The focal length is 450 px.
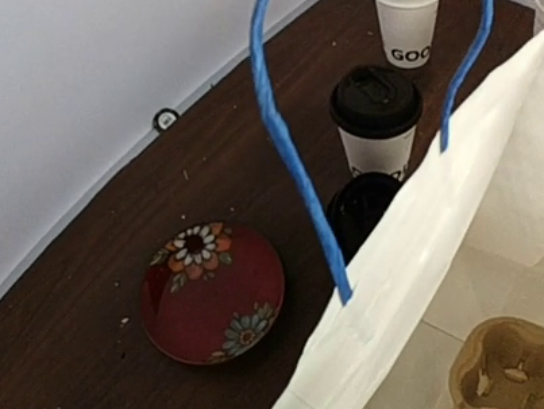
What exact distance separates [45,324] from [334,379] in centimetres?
44.1

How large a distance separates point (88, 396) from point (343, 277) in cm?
39.9

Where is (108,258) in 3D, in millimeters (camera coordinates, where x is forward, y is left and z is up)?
(519, 196, -64)

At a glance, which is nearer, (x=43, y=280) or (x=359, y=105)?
(x=359, y=105)

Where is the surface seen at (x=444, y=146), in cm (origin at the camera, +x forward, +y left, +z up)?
(17.4, -7.0, 2.4)

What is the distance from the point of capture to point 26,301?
0.512 m

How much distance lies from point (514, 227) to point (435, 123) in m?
0.239

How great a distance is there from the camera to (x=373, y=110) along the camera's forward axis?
39.4cm

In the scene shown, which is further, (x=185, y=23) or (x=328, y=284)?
(x=185, y=23)

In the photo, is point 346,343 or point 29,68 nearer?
point 346,343

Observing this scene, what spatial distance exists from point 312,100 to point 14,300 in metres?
0.472

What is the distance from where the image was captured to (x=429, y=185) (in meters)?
0.173

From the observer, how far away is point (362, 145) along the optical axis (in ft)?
1.361

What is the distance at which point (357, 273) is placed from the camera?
0.157 m

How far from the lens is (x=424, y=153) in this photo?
0.503 metres

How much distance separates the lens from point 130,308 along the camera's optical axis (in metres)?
0.476

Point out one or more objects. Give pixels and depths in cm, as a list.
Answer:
- paper bag (541, 150): 23.6 cm

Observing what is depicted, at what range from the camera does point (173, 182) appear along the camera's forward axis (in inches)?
22.07
